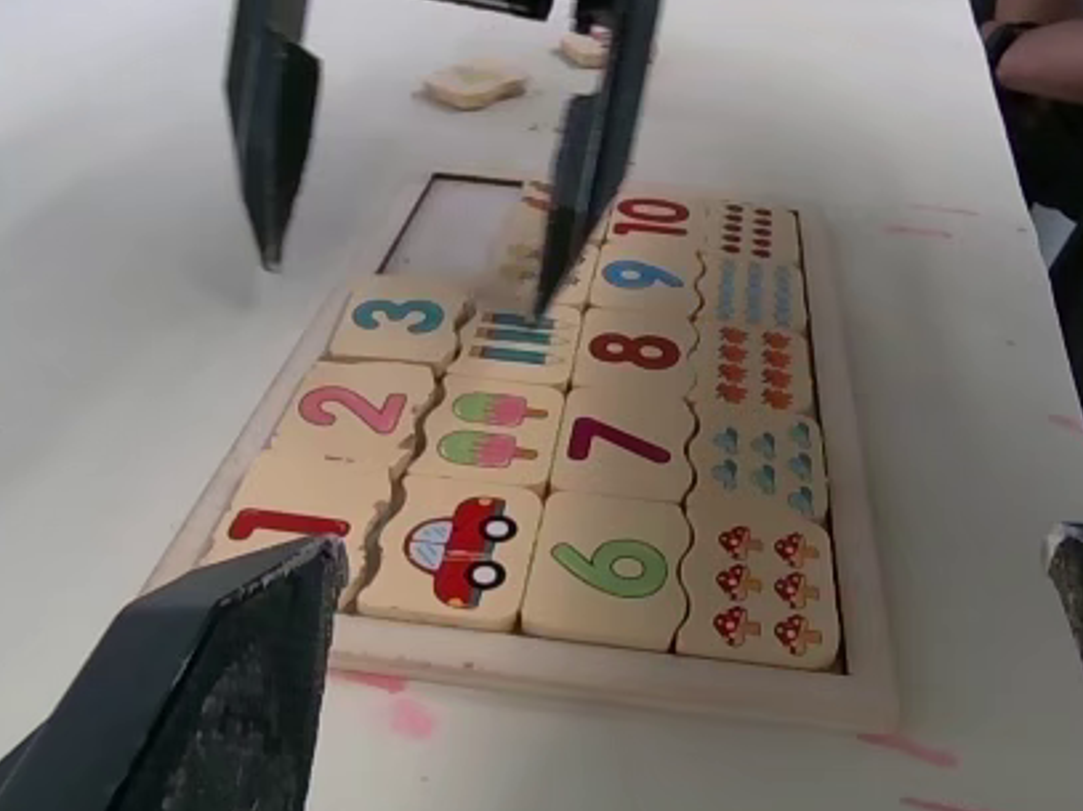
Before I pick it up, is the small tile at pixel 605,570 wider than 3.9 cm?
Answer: No
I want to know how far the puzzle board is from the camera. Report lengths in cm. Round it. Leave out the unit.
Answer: 21
